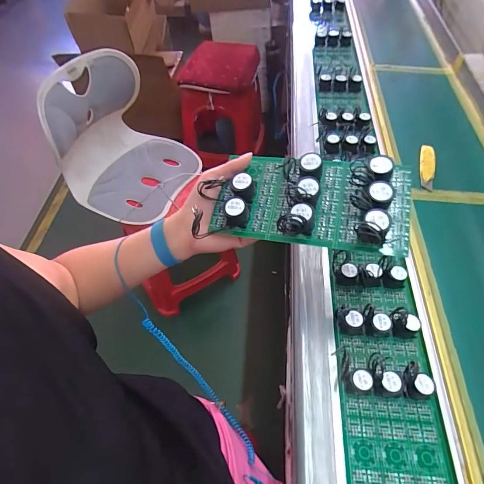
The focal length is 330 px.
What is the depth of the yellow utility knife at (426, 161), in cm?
55.5
